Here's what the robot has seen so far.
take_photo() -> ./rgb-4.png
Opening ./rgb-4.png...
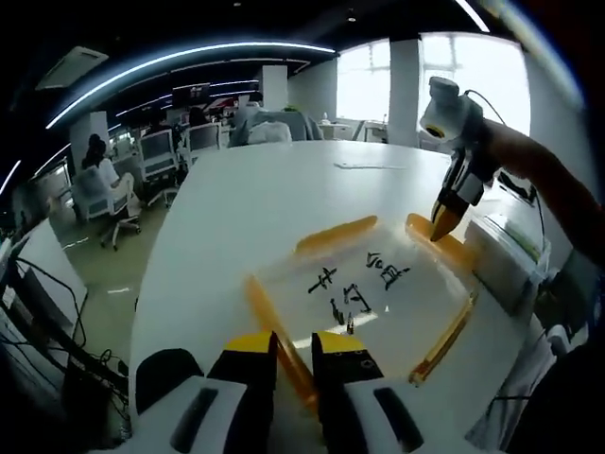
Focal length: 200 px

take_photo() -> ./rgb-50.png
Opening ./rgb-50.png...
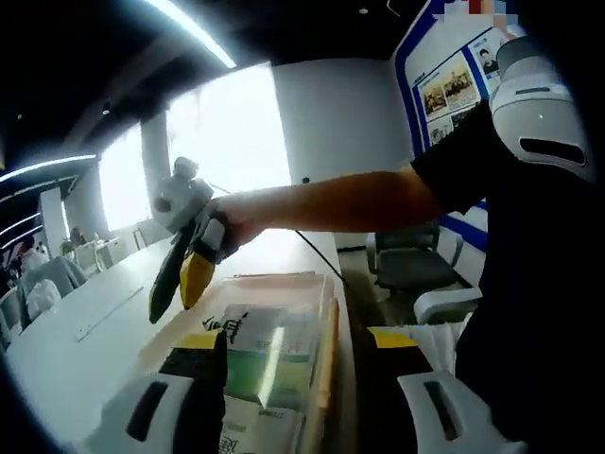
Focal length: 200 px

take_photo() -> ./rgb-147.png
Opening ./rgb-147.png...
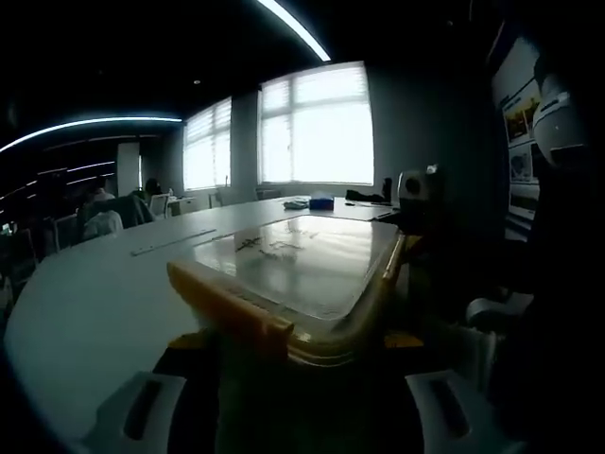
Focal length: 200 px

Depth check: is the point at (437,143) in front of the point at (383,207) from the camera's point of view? No.
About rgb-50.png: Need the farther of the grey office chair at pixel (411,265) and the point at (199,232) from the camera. grey office chair at pixel (411,265)
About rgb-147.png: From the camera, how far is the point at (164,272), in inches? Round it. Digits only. 12
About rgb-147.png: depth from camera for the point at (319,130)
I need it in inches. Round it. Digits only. 93
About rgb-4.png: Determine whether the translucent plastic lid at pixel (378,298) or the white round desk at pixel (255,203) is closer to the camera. translucent plastic lid
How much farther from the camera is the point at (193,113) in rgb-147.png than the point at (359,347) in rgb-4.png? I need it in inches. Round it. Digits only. 130
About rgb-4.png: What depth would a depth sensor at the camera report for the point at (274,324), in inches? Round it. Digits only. 6
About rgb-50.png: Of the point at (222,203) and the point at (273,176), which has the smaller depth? point at (222,203)
